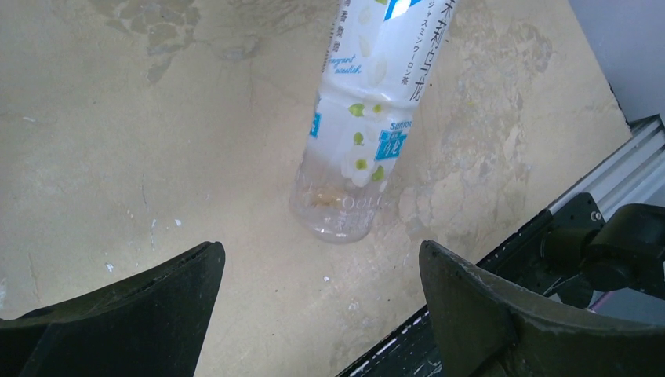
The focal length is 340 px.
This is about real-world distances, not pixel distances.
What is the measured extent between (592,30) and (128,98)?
2.147ft

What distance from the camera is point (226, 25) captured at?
35.8 cm

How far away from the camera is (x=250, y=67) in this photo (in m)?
0.363

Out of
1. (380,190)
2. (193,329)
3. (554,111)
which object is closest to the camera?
(193,329)

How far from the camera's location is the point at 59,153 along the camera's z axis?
308 millimetres

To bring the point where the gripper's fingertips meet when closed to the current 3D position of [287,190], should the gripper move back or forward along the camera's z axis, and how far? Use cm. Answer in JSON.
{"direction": "forward", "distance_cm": 21.8}

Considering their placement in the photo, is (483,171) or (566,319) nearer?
(566,319)

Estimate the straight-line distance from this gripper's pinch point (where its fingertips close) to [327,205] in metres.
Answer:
0.072

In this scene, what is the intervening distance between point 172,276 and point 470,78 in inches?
17.56

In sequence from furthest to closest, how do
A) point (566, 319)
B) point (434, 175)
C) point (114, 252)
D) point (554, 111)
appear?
point (554, 111), point (434, 175), point (114, 252), point (566, 319)

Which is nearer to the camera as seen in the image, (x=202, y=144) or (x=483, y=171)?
(x=202, y=144)

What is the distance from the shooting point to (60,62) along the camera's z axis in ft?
1.025

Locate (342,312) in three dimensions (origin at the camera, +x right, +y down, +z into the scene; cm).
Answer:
(0.6, 13.4, 37.6)

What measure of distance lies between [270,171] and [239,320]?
0.516 ft

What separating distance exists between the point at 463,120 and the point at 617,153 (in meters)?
0.279

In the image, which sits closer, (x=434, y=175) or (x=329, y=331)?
(x=329, y=331)

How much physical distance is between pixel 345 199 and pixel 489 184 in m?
0.300

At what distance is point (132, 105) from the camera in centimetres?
32.8

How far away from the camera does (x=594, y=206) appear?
47.7 centimetres

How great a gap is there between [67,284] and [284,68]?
11.71 inches

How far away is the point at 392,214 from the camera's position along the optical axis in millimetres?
400

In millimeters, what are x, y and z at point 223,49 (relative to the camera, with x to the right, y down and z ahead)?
(-121, -151, 355)

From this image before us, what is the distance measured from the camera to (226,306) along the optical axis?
342 millimetres

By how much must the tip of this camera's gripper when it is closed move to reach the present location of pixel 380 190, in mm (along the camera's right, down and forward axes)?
(35, -25, 66)

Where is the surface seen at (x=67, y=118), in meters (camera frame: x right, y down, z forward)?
(-0.251, -0.068, 0.312)

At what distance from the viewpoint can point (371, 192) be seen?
0.697 feet

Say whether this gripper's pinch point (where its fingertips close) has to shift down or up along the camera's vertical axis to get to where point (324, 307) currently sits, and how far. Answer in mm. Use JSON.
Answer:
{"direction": "down", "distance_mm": 103}
